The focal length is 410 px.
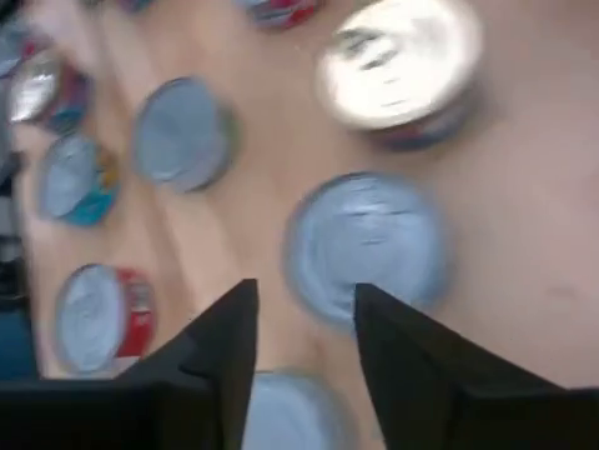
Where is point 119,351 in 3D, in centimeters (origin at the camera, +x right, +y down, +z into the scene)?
(-13.1, 9.2, 28.3)

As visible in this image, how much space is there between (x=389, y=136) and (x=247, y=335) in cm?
17.4

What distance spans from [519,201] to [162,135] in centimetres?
24.8

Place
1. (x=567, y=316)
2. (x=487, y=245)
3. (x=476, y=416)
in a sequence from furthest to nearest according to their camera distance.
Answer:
(x=487, y=245)
(x=567, y=316)
(x=476, y=416)

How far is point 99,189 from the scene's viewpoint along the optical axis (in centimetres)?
34.7

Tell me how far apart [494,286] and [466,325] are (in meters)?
0.025

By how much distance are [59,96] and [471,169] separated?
385mm

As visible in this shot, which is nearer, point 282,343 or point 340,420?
point 340,420

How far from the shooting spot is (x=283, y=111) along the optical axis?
0.988 ft

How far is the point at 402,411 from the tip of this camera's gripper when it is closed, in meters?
0.039

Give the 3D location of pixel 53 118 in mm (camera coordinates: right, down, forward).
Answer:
(-254, -110, 398)

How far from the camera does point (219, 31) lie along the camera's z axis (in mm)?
353

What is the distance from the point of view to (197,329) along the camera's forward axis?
73 mm

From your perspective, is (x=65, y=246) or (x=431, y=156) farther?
(x=65, y=246)

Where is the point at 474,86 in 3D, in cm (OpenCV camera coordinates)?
(10.2, -8.1, 24.2)

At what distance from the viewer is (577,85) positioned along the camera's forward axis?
0.219m

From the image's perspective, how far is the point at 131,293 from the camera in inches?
11.69

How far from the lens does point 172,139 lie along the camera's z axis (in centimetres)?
30.4

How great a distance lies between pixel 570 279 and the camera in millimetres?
201

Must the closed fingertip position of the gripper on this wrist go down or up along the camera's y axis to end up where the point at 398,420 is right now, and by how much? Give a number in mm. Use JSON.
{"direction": "down", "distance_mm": 19}

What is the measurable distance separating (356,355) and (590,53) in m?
0.205

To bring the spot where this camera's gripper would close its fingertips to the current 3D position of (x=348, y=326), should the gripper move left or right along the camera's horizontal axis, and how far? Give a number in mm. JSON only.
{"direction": "right", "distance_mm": 22}

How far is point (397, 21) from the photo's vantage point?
0.228 m

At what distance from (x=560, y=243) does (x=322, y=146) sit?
148 millimetres

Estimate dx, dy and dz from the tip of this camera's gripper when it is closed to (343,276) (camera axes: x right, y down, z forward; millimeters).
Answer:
(20, 8, 109)

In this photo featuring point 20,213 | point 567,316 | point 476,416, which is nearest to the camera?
point 476,416
